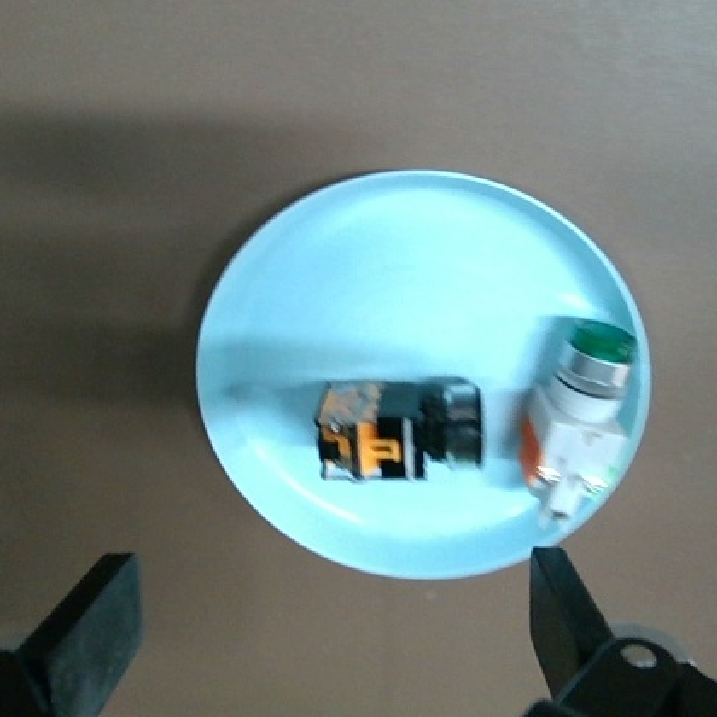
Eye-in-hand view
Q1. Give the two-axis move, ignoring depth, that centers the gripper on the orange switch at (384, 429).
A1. Jog 12 millimetres right and 10 millimetres up.

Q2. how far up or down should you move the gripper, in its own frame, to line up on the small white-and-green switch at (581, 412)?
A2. Target offset 17 millimetres up.

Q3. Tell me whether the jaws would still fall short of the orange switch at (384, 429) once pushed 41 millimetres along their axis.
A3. yes

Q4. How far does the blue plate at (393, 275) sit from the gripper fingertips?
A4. Approximately 132 millimetres.

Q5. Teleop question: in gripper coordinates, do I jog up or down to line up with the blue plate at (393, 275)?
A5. The gripper should go up.

